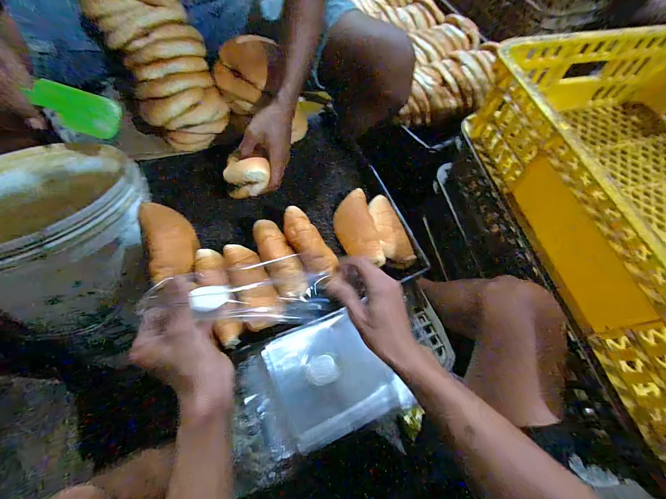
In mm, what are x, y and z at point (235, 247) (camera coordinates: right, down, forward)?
(-162, -3, 483)

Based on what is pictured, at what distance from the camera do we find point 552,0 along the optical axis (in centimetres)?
79.7

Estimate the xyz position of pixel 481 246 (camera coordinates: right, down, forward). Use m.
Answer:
(0.284, -0.005, 0.556)

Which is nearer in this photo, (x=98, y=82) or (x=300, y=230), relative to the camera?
(x=300, y=230)

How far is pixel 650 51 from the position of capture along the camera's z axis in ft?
1.677

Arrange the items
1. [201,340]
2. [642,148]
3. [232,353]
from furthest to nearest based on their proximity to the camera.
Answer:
[642,148] > [232,353] > [201,340]

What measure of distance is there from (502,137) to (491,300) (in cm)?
26.9

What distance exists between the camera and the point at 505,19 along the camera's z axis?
0.922 m

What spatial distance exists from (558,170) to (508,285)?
0.608 feet

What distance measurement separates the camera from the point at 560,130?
0.365 m

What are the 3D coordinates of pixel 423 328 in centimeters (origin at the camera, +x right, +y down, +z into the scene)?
(17.2, 14.9, 55.2)

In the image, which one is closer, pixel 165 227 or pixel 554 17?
pixel 165 227

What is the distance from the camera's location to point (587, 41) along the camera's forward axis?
1.565ft

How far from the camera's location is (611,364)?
0.351 meters

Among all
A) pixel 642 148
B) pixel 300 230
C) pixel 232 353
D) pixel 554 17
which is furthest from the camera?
pixel 554 17

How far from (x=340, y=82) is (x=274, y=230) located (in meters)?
0.369

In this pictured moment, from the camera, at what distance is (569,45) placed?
478 millimetres

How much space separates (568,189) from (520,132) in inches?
4.39

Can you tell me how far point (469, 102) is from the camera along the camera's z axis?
2.517 feet

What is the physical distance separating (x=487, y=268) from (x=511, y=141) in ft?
0.734

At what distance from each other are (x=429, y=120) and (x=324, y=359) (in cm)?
66.7

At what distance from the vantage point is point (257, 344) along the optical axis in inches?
17.57
